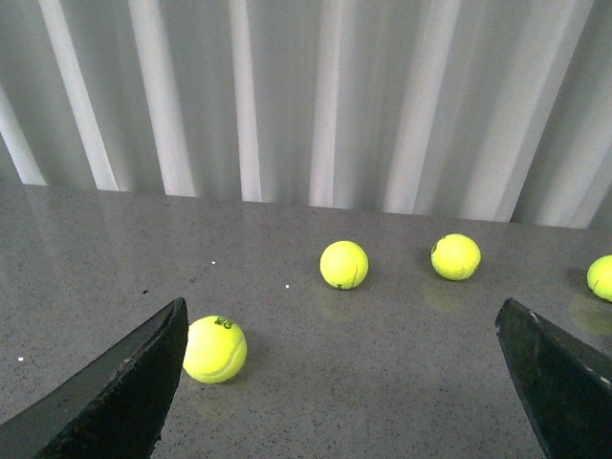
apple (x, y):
not in frame
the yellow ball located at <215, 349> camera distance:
0.362 m
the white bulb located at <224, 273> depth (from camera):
not in this picture
